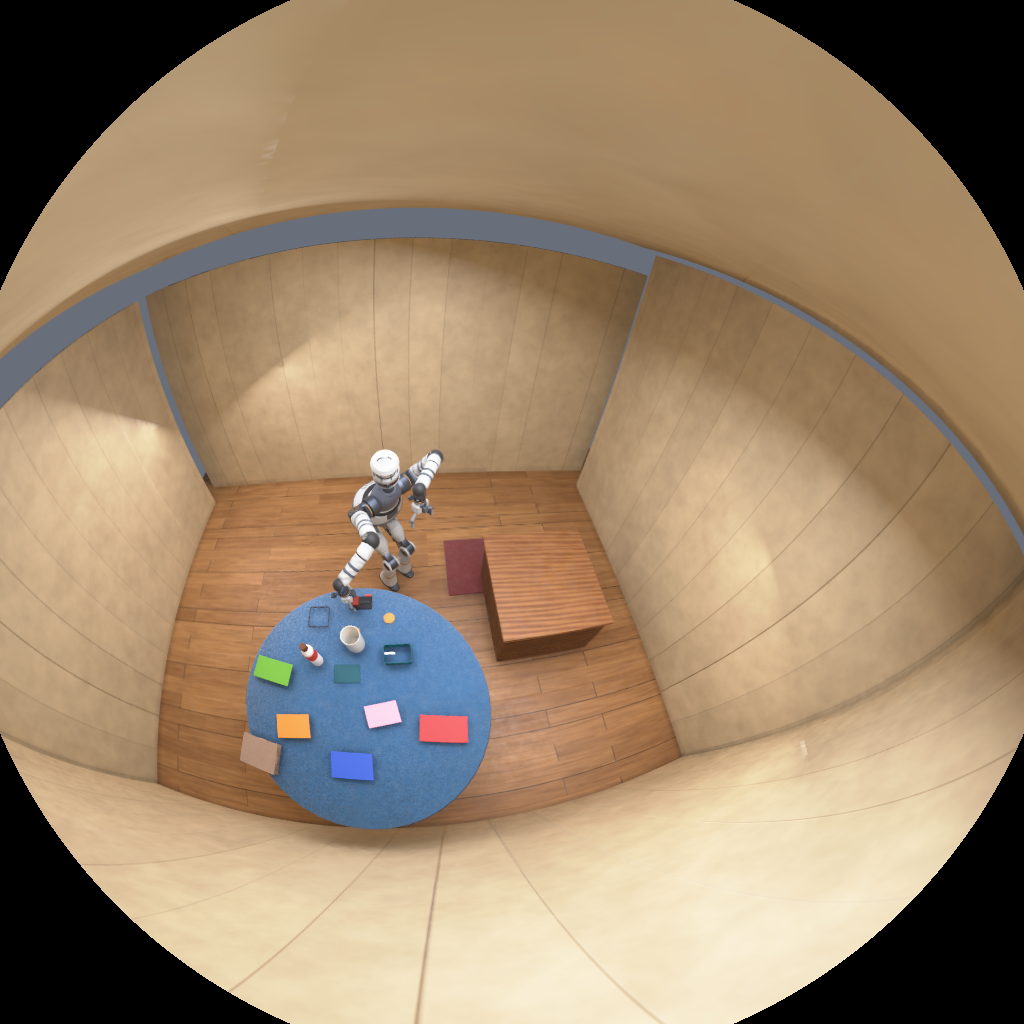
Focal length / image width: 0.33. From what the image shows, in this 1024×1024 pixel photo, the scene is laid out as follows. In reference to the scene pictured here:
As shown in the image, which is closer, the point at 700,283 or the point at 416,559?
the point at 700,283

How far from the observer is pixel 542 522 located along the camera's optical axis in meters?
3.250

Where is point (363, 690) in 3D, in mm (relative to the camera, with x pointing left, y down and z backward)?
(712, 855, -1347)

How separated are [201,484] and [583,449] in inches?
165.29

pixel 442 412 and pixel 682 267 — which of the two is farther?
pixel 442 412

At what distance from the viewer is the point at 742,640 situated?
1.518m

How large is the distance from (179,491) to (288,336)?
5.834 ft

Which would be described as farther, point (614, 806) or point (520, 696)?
point (520, 696)

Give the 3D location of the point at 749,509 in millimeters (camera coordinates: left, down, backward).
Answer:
(-1289, -14, -1512)

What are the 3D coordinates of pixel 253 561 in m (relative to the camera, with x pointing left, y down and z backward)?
(2.325, 0.445, -2.381)

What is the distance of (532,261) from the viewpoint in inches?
80.94

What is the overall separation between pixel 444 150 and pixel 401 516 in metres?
2.923

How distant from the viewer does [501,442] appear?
3362mm

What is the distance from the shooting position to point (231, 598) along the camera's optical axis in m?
2.099

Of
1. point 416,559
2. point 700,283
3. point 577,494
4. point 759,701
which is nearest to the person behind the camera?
point 759,701

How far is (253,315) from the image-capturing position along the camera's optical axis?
1.774m

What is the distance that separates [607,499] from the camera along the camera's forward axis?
3.050 metres

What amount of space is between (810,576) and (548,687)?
5.999 feet

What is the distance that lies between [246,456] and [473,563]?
103.37 inches

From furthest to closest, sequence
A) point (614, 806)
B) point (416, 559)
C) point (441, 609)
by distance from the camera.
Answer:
point (416, 559) → point (441, 609) → point (614, 806)

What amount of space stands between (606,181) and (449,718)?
1890mm

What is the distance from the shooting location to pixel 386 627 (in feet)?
5.230

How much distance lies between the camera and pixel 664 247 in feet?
4.747
